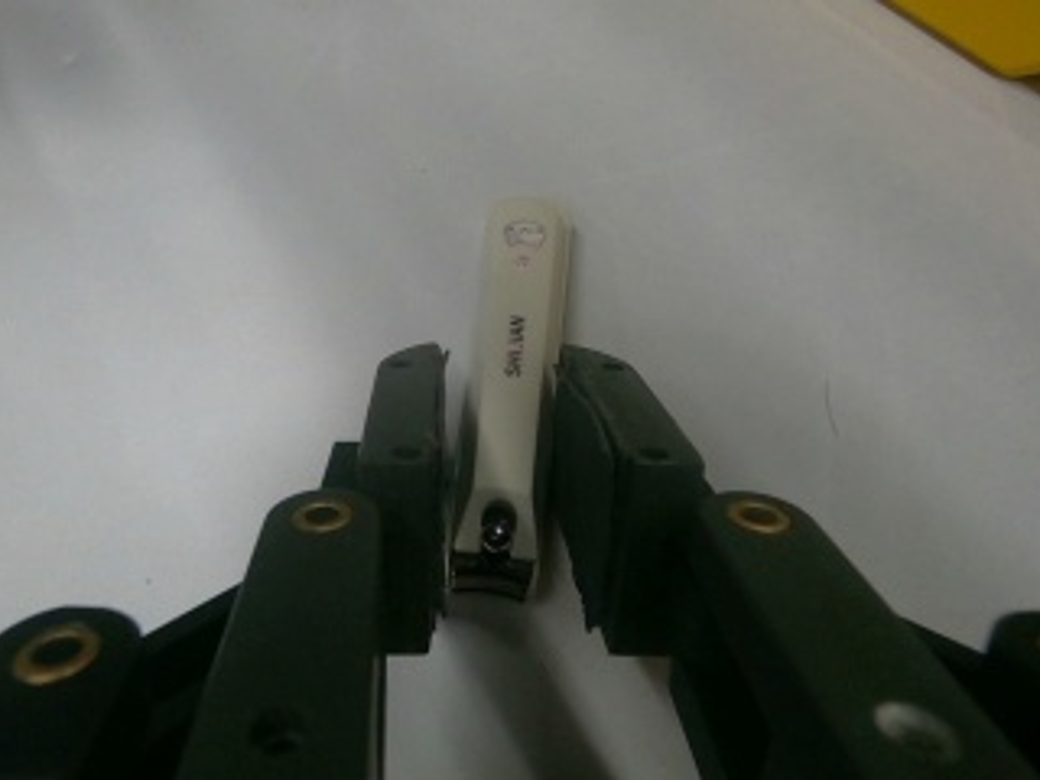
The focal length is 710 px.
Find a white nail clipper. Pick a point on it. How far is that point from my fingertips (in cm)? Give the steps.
Where the fingertips would meet: at (499, 430), depth ≈ 11.2 cm
White nail clipper: at (505, 424), depth ≈ 9.3 cm
Ahead = object depth − fingertip depth = 9.3 − 11.2 = -1.9 cm
Right of the fingertips ≈ -0.1 cm
Down from the fingertips ≈ -0.2 cm
Straight-line distance = √(ahead² + right² + down²) = √((-1.9)² + (-0.1)² + (-0.2)²) = 1.9 cm
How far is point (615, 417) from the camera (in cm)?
8.0
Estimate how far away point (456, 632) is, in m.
0.095
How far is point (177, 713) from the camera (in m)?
0.061
